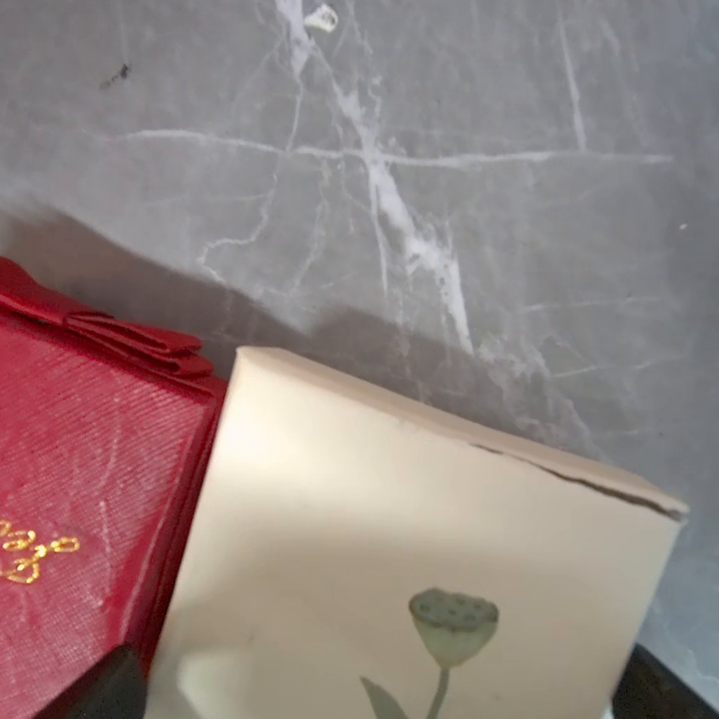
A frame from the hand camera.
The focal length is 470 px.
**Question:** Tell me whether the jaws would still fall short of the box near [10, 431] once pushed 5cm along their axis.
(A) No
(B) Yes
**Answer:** A

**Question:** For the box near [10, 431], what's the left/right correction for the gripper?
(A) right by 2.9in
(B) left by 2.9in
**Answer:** B

